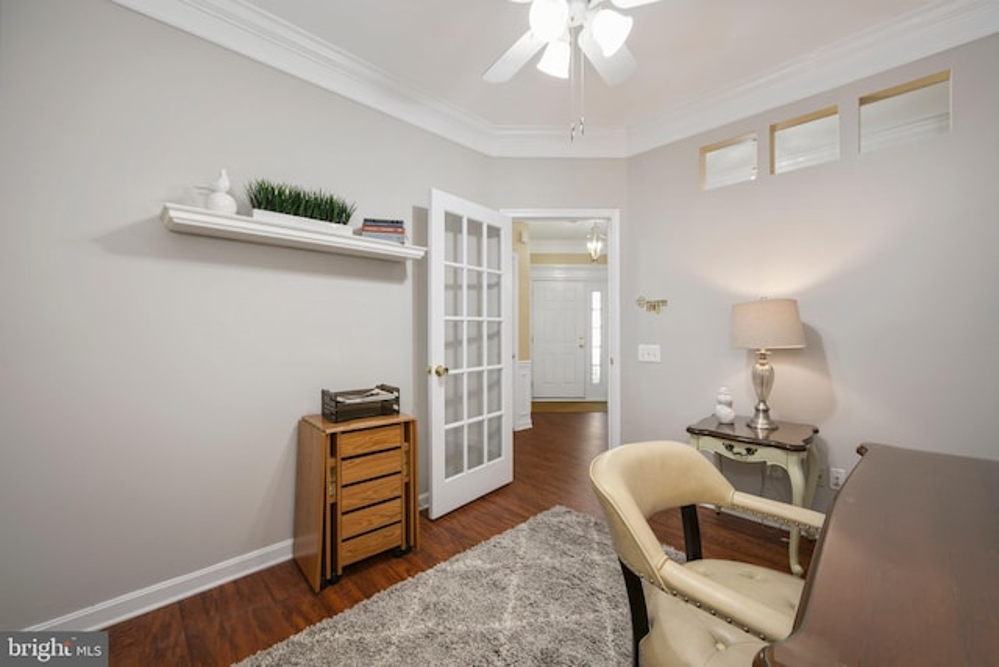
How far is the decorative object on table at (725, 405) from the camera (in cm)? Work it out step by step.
Edge pixels: (723, 387), (723, 424)
Actual size ≈ 22.5 cm
Size in pixels = 424 - 387 = 37 px
Focal length ≈ 390 px
Depth = focal length × actual size / size in pixels = 390 × 22.5 / 37 = 237.2 cm
